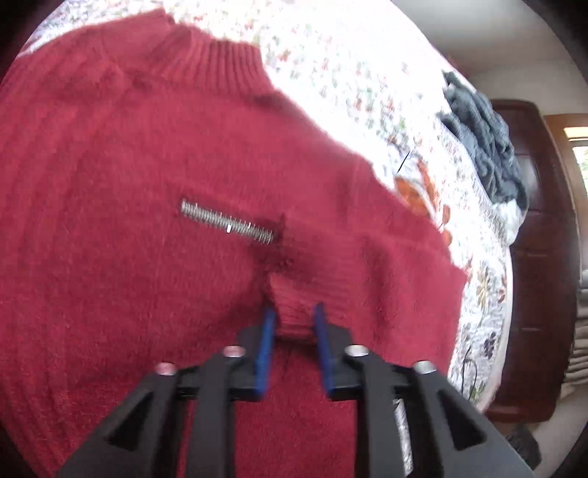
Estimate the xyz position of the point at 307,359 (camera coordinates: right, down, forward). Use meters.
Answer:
(0.008, 0.066, 0.125)

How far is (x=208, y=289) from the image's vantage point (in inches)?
4.01

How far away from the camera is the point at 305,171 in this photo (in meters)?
0.142

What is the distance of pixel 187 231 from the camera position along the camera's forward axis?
0.325 ft

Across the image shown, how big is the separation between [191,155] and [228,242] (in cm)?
5.1

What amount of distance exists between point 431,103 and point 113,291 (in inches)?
22.08

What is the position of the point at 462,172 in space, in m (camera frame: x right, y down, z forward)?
(0.335, -0.155, 0.338)

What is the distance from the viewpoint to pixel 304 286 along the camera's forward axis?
0.422 ft

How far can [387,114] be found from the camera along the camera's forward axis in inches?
8.85

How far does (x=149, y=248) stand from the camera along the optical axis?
89mm

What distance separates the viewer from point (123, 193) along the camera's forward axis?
81 millimetres

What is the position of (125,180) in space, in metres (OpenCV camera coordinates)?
(-0.080, -0.034, 0.082)

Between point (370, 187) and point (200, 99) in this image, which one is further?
point (370, 187)

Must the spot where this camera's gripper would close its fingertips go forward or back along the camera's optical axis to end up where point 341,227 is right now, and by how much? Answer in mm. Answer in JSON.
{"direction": "forward", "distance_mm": 22}

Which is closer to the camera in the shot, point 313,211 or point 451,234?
point 313,211

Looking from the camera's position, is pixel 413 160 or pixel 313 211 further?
pixel 413 160

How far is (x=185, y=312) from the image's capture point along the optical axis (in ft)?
0.310

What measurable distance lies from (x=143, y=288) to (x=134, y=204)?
3.9cm

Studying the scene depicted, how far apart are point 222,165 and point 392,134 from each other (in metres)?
0.211

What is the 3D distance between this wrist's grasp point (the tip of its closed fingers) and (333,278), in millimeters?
31

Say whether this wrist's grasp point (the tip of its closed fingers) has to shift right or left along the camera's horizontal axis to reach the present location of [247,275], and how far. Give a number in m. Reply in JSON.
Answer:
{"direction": "left", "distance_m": 0.024}

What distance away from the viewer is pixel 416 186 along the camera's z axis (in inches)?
8.76

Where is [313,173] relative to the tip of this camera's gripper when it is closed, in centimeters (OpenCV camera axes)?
(1.3, -8.6, 1.5)

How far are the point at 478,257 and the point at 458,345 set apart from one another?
0.211m

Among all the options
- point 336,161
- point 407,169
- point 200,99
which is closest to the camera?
point 200,99

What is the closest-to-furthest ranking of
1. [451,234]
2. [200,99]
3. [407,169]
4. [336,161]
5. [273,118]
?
[200,99] → [273,118] → [336,161] → [407,169] → [451,234]
